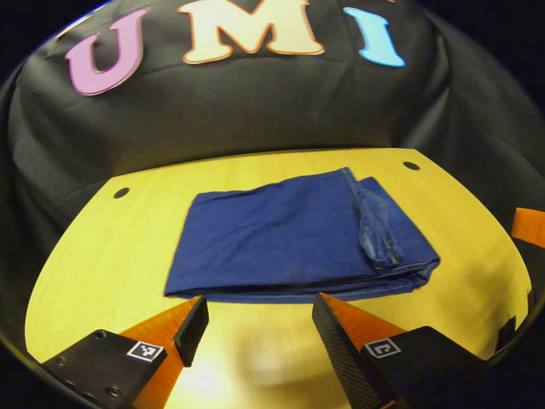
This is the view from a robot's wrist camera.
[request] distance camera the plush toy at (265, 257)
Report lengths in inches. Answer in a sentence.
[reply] I can't spot any plush toy.
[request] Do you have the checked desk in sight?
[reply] No
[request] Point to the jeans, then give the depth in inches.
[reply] (298, 238), 9 inches
